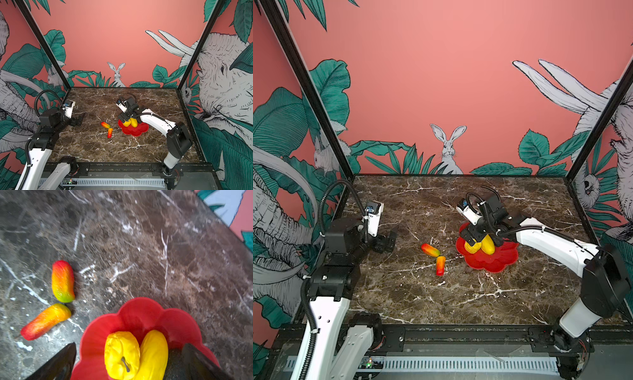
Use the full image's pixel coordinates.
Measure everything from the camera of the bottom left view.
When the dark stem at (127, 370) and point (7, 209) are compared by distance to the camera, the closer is the dark stem at (127, 370).
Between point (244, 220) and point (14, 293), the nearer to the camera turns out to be point (14, 293).
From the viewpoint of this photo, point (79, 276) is 246mm away.
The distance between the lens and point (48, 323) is 194mm.
